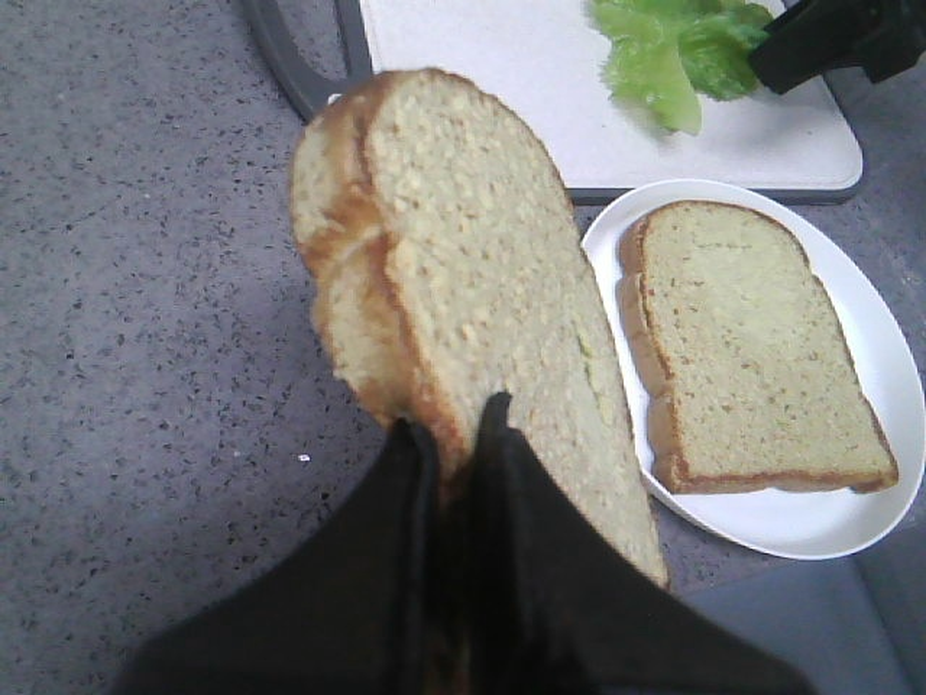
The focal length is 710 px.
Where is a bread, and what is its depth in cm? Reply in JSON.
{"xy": [760, 406], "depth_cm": 30.7}
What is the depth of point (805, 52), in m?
0.384
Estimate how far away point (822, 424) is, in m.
0.313
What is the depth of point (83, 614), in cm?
21.6
